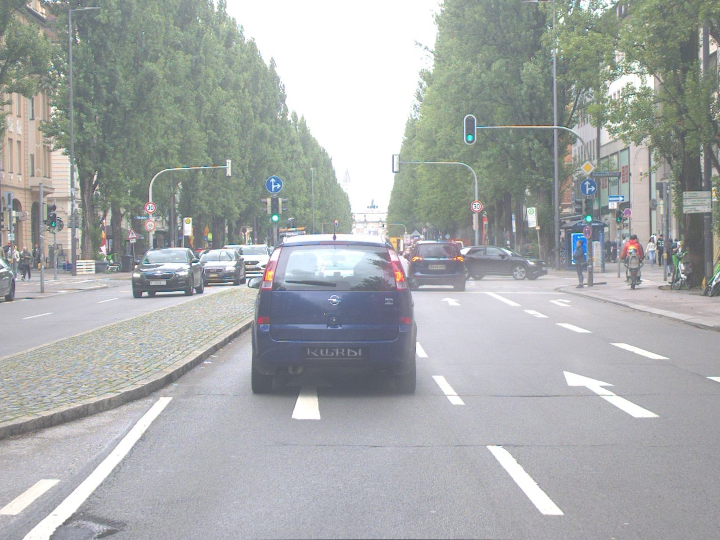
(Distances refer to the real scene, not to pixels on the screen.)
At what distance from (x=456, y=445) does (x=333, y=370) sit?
2.92m

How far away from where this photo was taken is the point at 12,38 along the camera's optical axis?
5908 centimetres

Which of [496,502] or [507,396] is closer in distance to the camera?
[496,502]

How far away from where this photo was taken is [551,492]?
947cm

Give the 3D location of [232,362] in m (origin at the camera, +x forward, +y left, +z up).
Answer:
(19.43, 1.60, -1.15)

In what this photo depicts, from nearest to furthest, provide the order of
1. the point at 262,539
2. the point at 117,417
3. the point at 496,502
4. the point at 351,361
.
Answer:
the point at 262,539 → the point at 496,502 → the point at 117,417 → the point at 351,361

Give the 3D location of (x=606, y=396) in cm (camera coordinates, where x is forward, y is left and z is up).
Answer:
(1549, -248, -127)

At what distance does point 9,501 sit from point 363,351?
598 cm

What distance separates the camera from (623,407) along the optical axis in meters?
14.4

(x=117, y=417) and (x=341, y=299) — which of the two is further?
(x=341, y=299)

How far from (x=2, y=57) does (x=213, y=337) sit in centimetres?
3929

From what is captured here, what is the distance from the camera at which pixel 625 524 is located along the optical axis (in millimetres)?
8491

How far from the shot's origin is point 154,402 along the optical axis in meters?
14.9

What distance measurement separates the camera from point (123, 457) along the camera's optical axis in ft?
36.6

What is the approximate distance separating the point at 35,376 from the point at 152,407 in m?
2.26

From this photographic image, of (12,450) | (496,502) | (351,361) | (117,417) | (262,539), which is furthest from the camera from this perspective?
(351,361)

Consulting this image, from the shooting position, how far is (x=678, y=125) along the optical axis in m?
42.4

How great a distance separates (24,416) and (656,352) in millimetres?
11365

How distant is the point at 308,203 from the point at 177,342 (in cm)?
3330

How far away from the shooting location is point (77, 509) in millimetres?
8892

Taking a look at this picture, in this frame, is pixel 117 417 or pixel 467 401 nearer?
pixel 117 417

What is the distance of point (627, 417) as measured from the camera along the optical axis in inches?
540

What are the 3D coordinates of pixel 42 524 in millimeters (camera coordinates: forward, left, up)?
(8433, 1730, -1376)
